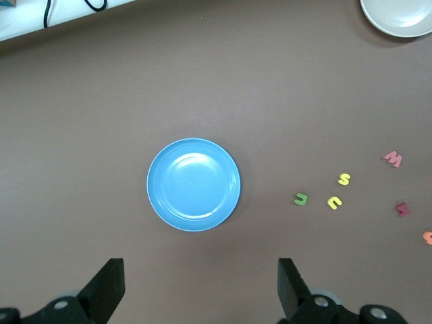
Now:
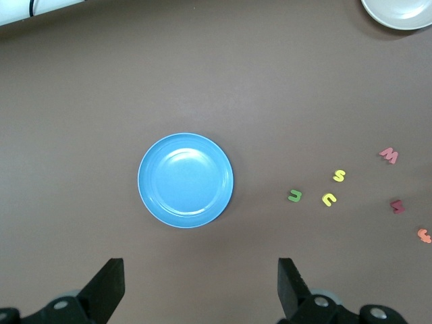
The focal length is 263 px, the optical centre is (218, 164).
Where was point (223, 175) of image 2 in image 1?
[230, 179]
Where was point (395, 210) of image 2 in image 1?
[400, 213]
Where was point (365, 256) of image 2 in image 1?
[371, 259]
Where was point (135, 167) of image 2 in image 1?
[144, 172]
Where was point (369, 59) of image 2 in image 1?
[372, 65]
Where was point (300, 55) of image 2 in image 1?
[304, 62]
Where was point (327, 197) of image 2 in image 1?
[333, 200]
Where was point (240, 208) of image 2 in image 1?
[247, 212]
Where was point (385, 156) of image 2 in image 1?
[389, 160]
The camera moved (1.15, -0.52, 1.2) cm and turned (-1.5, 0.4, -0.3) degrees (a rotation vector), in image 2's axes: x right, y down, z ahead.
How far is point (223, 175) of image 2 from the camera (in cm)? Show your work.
Match in image 1: (230, 179)
Lens distortion: small
With the camera's turn undone = (230, 179) rotated by (1.5, -0.4, 0.3) degrees = (228, 172)
Parallax in x = 228 - 223 = 5 px, too small to triangulate
Depth: about 54.6 cm
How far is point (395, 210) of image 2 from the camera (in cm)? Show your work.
Match in image 1: (400, 213)
Lens distortion: small
With the camera's turn undone = (400, 213) rotated by (1.5, -0.4, 0.3) degrees = (396, 207)
Parallax in y = 207 - 210 = -3 px, too small to triangulate
Depth: about 54.5 cm
